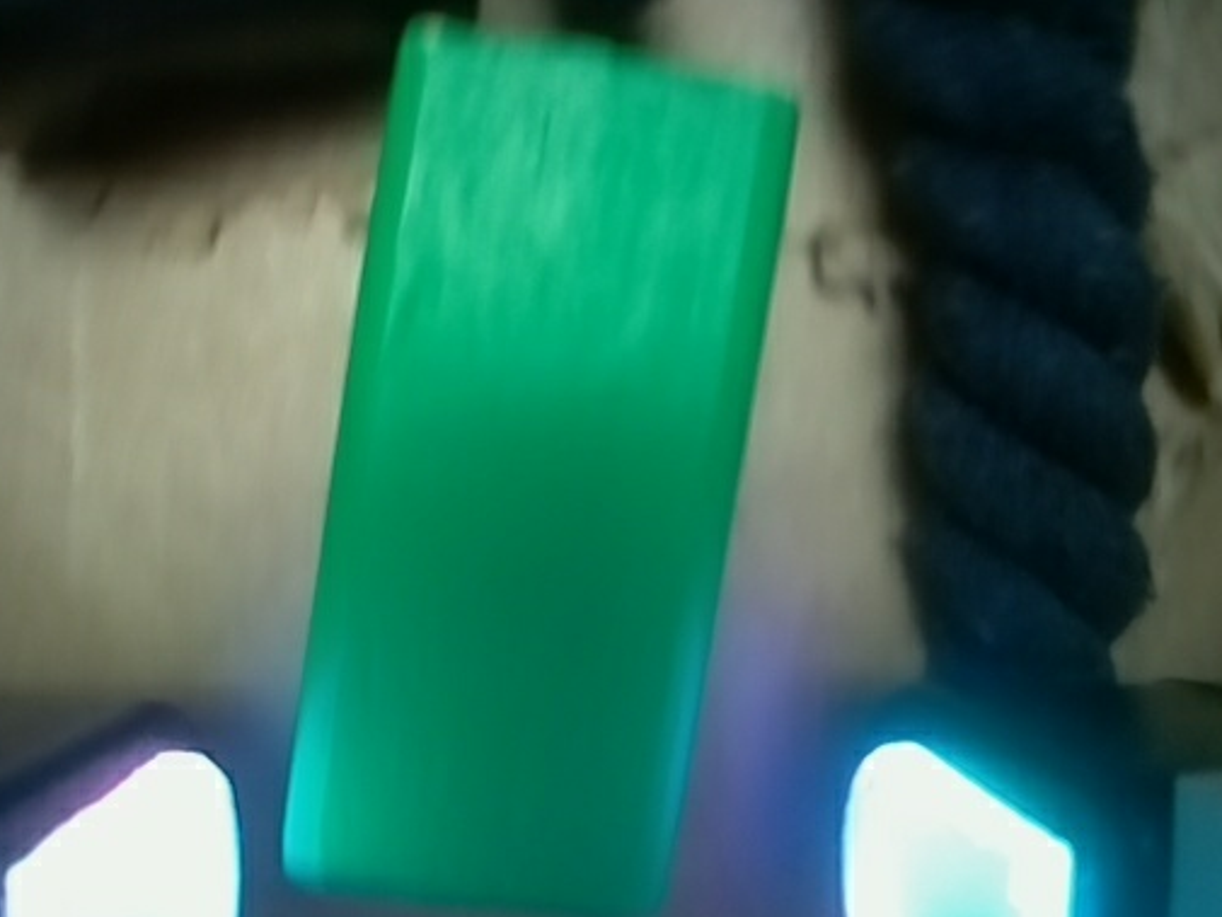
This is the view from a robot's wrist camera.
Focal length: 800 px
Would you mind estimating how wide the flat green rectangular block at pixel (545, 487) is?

27 mm

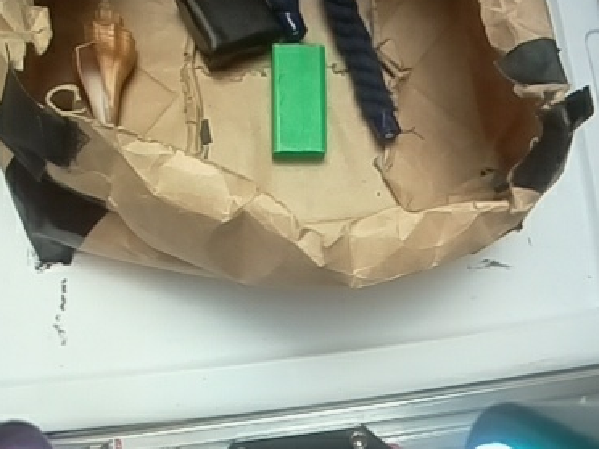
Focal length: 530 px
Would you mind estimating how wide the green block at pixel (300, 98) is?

30 mm

